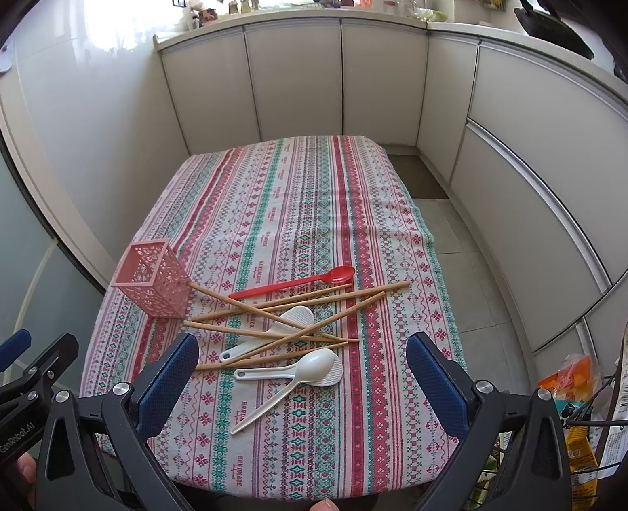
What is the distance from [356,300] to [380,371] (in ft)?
0.346

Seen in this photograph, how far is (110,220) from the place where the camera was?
1.895 ft

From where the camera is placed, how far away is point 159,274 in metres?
0.271

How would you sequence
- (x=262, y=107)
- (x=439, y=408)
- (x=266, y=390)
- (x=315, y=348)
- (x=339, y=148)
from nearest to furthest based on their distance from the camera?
(x=439, y=408) < (x=266, y=390) < (x=315, y=348) < (x=339, y=148) < (x=262, y=107)

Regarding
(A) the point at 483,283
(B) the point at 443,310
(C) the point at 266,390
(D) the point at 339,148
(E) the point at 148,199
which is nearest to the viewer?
(C) the point at 266,390

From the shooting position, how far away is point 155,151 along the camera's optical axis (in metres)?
0.817

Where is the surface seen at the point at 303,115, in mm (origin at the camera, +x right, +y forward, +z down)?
(-44, 1033, -656)

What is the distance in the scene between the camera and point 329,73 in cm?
87.4

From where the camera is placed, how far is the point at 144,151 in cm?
74.1

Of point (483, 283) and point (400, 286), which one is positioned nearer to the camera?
point (400, 286)

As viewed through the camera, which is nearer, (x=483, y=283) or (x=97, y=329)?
(x=97, y=329)

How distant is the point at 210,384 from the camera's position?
0.876 ft

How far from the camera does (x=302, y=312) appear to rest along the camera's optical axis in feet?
1.070

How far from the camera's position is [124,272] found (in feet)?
0.889

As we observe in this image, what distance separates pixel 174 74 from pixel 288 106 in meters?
0.578

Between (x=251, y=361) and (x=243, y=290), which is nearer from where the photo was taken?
(x=251, y=361)

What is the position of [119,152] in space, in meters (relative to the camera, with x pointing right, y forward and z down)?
(-0.648, 0.592, -0.357)

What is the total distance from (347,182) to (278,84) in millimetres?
740

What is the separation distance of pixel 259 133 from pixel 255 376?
1120 millimetres

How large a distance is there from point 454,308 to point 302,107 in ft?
3.380

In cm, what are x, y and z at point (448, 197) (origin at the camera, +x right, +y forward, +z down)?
(60.8, 98.5, -26.4)

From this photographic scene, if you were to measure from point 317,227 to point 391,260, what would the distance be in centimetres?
13.6

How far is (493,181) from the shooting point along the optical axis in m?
0.618
